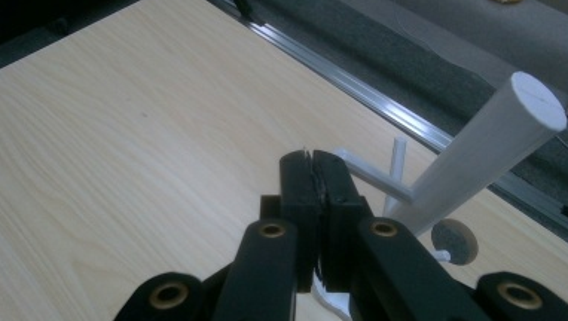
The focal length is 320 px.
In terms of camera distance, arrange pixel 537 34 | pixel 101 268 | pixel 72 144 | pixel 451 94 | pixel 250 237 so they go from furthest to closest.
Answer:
pixel 537 34 → pixel 451 94 → pixel 72 144 → pixel 101 268 → pixel 250 237

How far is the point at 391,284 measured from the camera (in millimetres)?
56

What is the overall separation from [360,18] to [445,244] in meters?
1.281

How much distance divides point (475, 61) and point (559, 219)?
0.660 meters

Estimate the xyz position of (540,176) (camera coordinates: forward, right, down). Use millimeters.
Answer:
(1098, 866, 52)

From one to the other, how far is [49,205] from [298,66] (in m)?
0.335

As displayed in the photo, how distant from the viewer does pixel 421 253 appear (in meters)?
0.063

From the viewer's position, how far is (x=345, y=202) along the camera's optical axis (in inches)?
3.10

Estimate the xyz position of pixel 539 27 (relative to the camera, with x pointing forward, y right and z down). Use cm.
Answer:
(143.5, 113.5, -59.4)

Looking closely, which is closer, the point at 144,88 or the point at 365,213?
the point at 365,213

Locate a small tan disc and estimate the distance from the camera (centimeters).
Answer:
[454,241], 33.9 centimeters

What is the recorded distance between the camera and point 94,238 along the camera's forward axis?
313mm

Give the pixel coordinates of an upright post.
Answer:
(485, 155)

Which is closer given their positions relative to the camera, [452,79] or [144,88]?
[144,88]

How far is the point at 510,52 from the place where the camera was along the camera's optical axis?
1348mm

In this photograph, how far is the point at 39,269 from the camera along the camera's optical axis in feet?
0.970

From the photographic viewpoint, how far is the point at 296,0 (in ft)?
4.701

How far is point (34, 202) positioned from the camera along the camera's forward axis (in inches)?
12.85

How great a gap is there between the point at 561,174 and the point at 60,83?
55.88 inches
